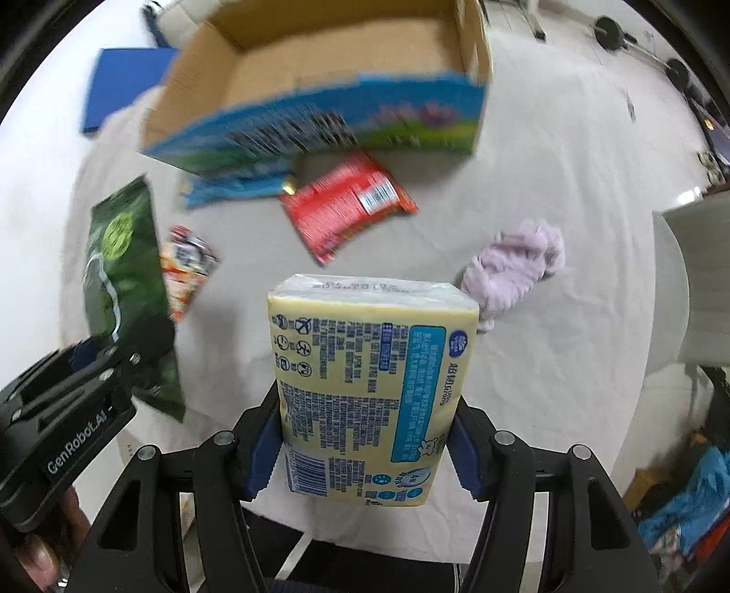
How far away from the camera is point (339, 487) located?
0.100 meters

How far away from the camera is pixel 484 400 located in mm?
218

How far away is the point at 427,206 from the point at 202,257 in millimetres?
247

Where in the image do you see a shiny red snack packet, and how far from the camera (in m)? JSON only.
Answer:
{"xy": [347, 205], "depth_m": 0.228}

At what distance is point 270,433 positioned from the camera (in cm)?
8.8

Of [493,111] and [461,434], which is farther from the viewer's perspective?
[493,111]

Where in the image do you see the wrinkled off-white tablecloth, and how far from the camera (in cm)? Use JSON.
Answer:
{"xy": [548, 183], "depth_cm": 19.9}

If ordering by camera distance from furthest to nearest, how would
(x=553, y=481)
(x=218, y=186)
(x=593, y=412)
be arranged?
(x=218, y=186) > (x=593, y=412) > (x=553, y=481)

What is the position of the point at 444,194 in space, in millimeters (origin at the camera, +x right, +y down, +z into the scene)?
(66, -99, 222)

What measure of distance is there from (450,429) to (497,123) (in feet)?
0.884

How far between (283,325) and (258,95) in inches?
13.94

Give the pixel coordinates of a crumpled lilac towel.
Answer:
(516,265)

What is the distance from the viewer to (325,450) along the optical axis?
0.094 meters

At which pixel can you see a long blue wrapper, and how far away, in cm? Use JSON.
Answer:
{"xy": [228, 194], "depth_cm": 26.6}

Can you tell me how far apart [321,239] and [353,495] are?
7.62 inches

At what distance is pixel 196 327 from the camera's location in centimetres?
28.2

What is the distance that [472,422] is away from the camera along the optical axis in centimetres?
8.9

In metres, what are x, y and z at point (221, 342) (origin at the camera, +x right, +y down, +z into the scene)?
(-0.157, 0.036, 0.273)

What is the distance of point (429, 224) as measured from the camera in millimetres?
225

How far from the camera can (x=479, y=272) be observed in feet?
0.669

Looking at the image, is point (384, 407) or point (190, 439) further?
point (190, 439)
